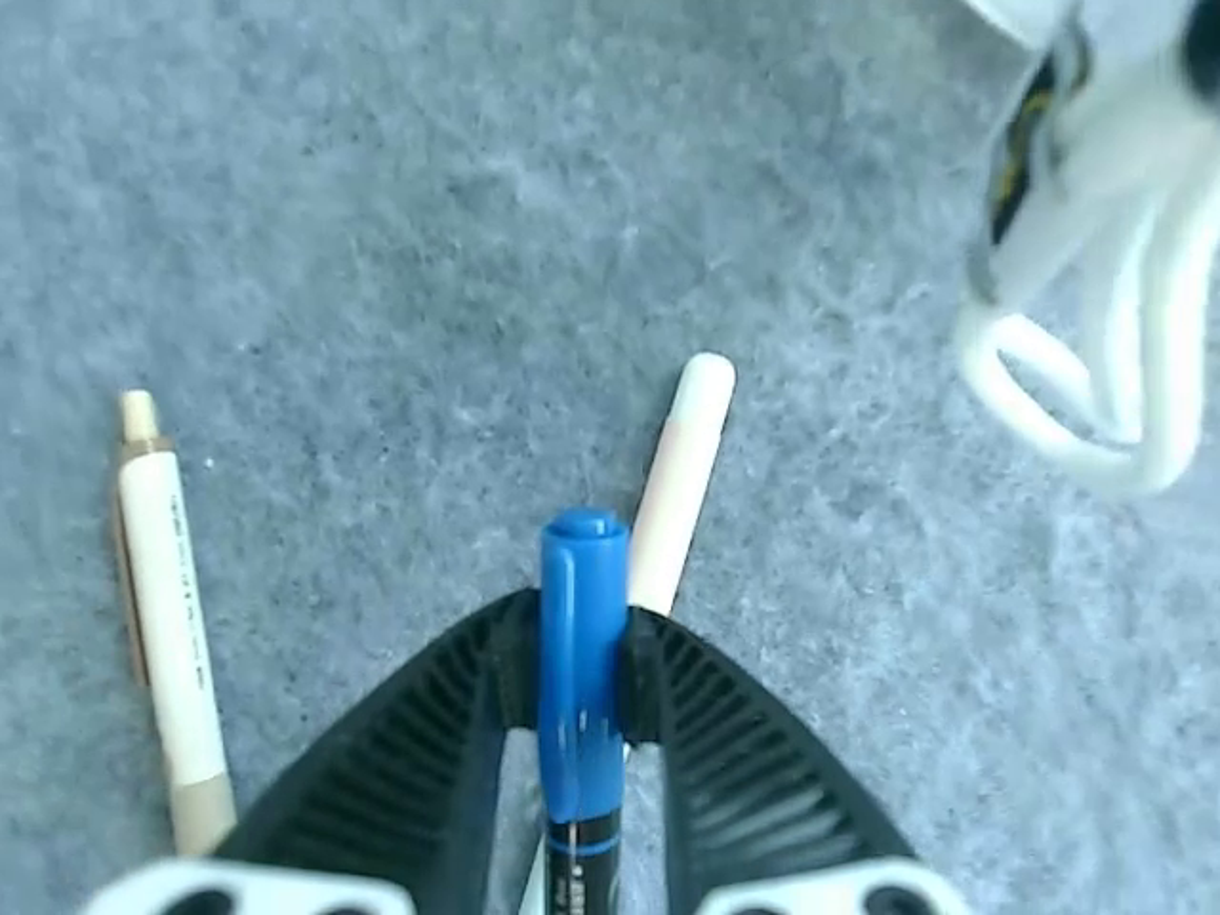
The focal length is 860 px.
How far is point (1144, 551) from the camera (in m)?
0.19
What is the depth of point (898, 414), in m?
0.19
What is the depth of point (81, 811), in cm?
17.1
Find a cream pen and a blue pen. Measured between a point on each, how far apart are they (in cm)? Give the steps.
Cream pen: at (677, 479), depth ~ 17.7 cm
Blue pen: at (580, 631), depth ~ 12.1 cm
Difference in the image plane ~ 2.6 cm
Depth difference = 17.7 - 12.1 = 5.6 cm
Distance = sqrt(difference in the image plane**2 + depth difference**2) = sqrt(2.6**2 + 5.6**2) = 6.2 cm
